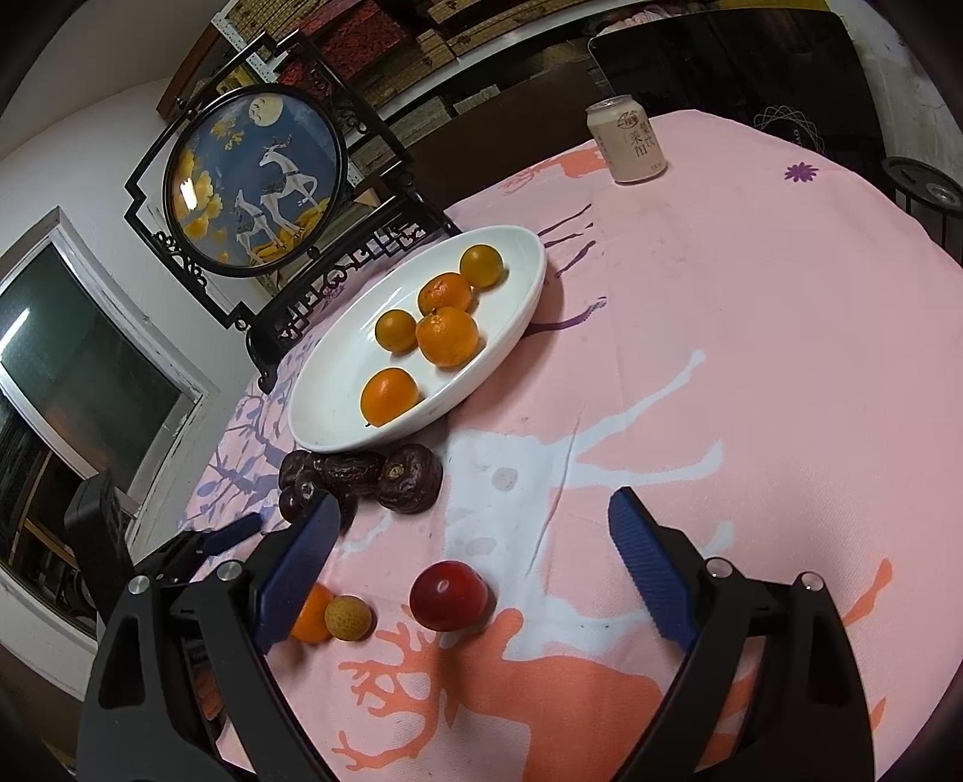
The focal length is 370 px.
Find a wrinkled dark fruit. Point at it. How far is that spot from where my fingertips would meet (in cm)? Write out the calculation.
Where the fingertips would meet: pixel (479, 495), depth ≈ 12.9 cm
Wrinkled dark fruit: pixel (409, 484), depth ≈ 19.1 cm
Ahead = object depth - fingertip depth = 19.1 - 12.9 = 6.2 cm
Right of the fingertips ≈ -3.7 cm
Down from the fingertips ≈ 1.2 cm
Total distance = sqrt(ahead^2 + right^2 + down^2) = sqrt(6.2^2 + (-3.7)^2 + 1.2^2) = 7.3 cm
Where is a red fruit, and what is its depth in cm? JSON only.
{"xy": [449, 595], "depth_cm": 12.5}
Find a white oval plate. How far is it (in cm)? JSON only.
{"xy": [325, 419], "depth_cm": 30.1}
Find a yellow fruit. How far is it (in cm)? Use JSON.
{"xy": [483, 267], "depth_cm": 28.9}
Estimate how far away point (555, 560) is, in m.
0.137
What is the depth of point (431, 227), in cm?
52.1
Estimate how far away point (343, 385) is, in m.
0.336
